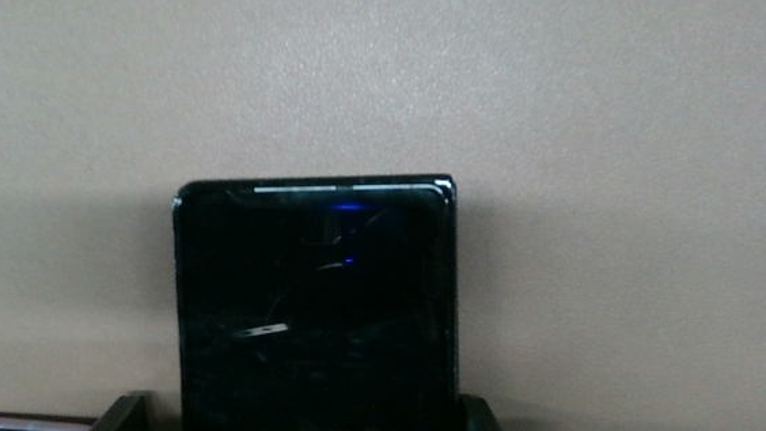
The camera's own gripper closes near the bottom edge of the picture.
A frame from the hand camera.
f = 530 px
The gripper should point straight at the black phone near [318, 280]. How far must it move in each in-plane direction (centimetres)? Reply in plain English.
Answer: In the plane normal to the approach direction, the tool must move to align with the black phone near [318, 280] by 0.7 cm right and 5.0 cm up.
